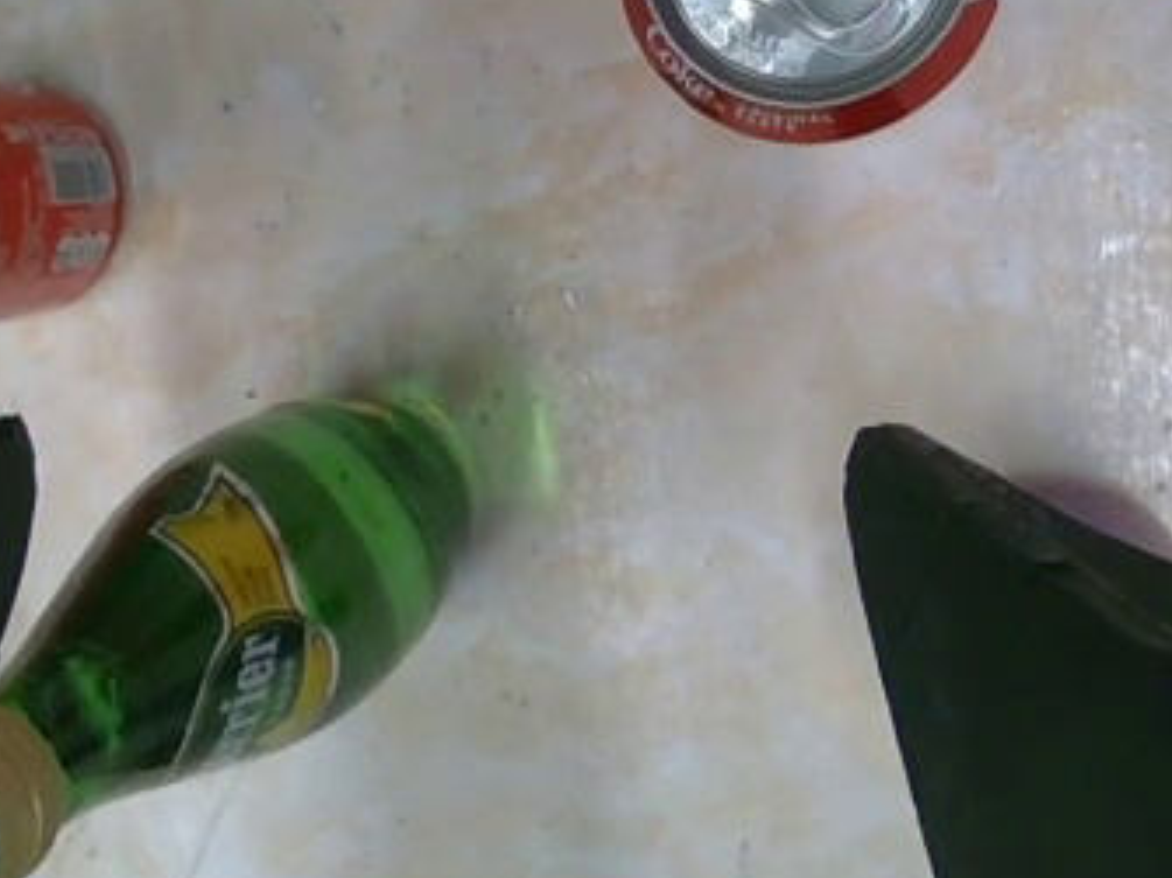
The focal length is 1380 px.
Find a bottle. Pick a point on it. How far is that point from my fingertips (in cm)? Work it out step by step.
Where the fingertips would meet: at (440, 429), depth ≈ 14.9 cm
Bottle: at (236, 599), depth ≈ 24.9 cm
Ahead = object depth - fingertip depth = 24.9 - 14.9 = 10.0 cm
Right of the fingertips ≈ -4.0 cm
Down from the fingertips ≈ 4.5 cm
Total distance = √(ahead² + right² + down²) = √(10.0² + (-4.0)² + 4.5²) = 11.7 cm
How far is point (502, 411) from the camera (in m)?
0.36
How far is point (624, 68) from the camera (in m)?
0.34
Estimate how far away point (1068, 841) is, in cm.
9.5
